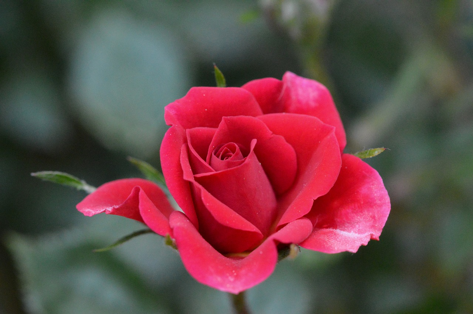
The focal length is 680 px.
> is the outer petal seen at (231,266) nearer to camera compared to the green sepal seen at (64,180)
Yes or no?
Yes.
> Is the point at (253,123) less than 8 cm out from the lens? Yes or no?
No.
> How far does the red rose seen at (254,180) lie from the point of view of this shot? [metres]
0.117 m.
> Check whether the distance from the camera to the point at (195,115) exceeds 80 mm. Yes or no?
Yes.
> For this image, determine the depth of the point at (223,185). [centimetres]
11.4 cm.
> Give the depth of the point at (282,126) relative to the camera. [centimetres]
12.0 cm.
